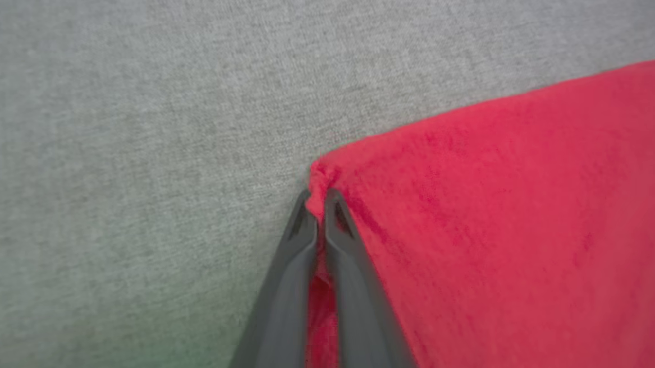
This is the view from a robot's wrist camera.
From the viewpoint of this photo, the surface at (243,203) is 0.092 metres away.
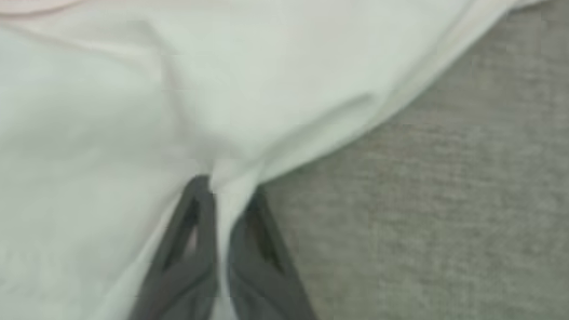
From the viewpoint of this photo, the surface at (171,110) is 0.086 metres away.
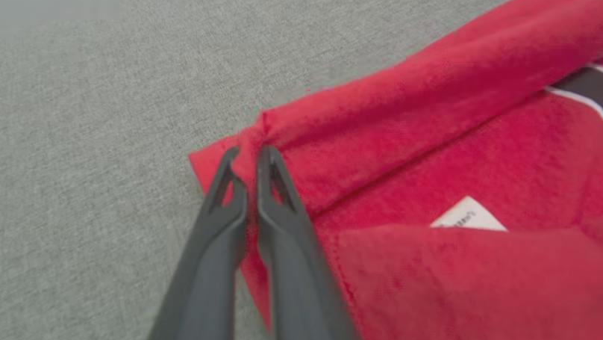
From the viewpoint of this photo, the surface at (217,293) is 0.066 metres away.
